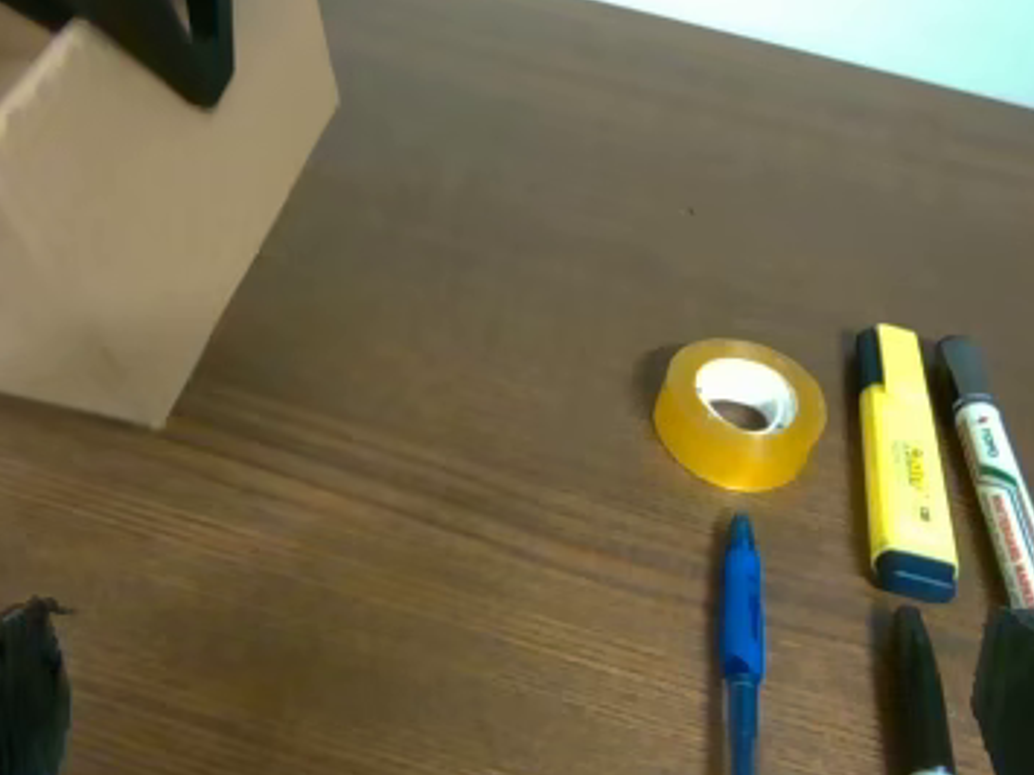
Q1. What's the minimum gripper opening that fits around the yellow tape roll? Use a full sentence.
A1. A gripper closing on the yellow tape roll needs an opening of about 0.052 m.

